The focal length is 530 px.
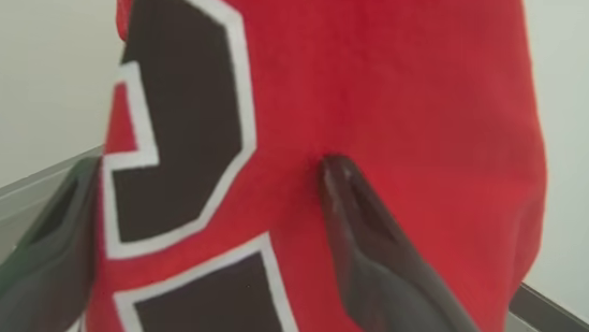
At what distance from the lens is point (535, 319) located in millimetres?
662

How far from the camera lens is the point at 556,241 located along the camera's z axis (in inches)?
23.97

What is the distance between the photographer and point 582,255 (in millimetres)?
594

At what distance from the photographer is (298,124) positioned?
0.354 ft

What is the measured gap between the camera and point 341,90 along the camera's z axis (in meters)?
0.111

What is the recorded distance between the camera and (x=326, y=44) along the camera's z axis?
10.7cm

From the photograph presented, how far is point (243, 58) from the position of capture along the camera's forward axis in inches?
3.88

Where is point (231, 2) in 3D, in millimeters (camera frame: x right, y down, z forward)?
(-12, -30, 96)

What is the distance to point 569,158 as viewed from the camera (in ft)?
1.852

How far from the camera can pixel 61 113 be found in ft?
2.248
